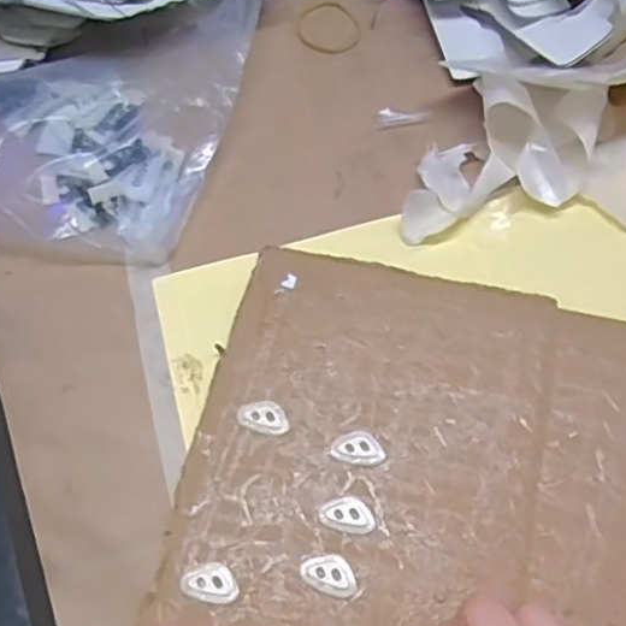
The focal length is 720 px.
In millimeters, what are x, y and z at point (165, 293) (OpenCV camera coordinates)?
(-80, -11, 394)

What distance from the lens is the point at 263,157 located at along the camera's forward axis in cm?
43.1

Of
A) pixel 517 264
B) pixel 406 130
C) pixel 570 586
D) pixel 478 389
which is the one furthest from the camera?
pixel 406 130

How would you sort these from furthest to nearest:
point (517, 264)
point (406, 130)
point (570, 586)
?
1. point (406, 130)
2. point (517, 264)
3. point (570, 586)

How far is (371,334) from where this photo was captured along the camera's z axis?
37.5cm

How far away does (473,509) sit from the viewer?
332mm

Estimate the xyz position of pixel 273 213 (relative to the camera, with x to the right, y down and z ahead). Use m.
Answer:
(-0.022, -0.057, 0.414)

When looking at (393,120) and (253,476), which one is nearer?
(253,476)

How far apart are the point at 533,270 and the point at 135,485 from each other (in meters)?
0.236

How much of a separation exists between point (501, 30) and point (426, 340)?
0.210m

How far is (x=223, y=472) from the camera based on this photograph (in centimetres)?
34.4

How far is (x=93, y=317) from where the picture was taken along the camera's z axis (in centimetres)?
38.9

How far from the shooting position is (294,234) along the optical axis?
0.408 m

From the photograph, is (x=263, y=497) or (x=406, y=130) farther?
(x=406, y=130)

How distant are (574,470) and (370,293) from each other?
0.135 m

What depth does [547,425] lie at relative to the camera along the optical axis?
349 millimetres

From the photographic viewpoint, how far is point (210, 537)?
330 mm

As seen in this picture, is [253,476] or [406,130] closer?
[253,476]

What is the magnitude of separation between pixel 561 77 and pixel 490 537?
0.788 feet

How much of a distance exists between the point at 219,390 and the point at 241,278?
66 mm

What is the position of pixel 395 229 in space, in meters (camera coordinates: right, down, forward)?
(0.046, -0.047, 0.403)

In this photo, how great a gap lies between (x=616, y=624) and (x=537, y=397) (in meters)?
0.106

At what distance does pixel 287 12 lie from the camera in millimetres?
486
